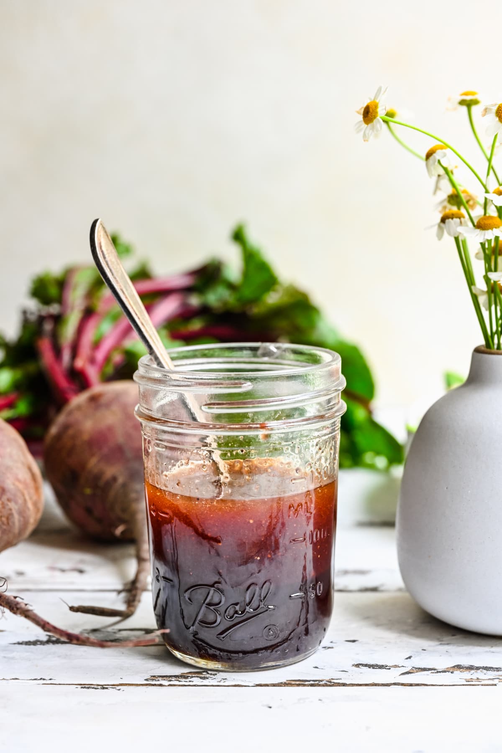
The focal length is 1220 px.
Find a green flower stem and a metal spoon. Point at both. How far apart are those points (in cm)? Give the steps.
Green flower stem: pixel (474, 298), depth ≈ 38.2 cm
Metal spoon: pixel (135, 312), depth ≈ 37.1 cm
Offset in the image plane ≈ 10.5 cm
Depth offset = 38.2 − 37.1 = 1.1 cm
Total distance = √(offset in the image plane² + depth offset²) = √(10.5² + 1.1²) = 10.6 cm
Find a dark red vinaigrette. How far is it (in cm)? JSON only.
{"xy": [242, 563], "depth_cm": 36.4}
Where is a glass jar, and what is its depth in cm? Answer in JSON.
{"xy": [241, 499], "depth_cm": 36.1}
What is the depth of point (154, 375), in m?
0.369
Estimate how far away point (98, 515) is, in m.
0.495
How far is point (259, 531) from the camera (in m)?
0.362
